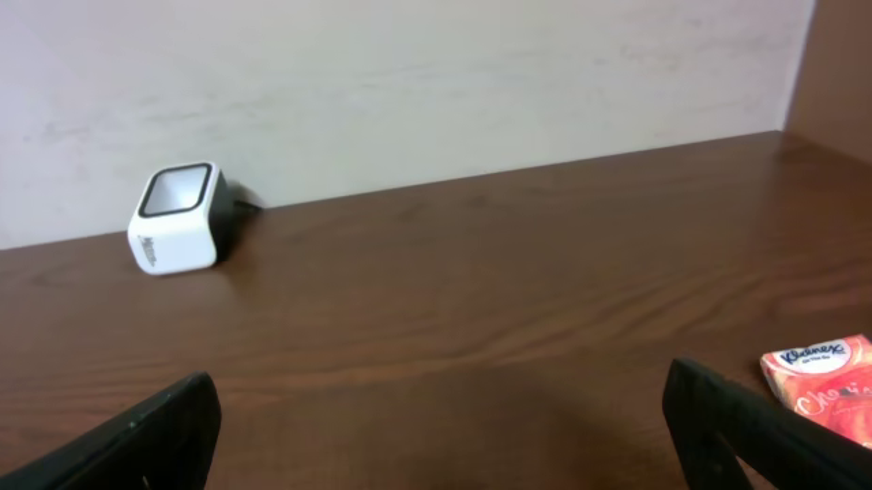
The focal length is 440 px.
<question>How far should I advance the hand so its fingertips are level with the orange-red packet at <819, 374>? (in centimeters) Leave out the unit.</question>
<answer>12.9</answer>
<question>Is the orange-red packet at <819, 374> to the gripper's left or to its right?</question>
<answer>right</answer>
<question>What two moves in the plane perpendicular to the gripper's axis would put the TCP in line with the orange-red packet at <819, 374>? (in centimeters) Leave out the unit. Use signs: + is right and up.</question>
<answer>[22.4, -10.4]</answer>
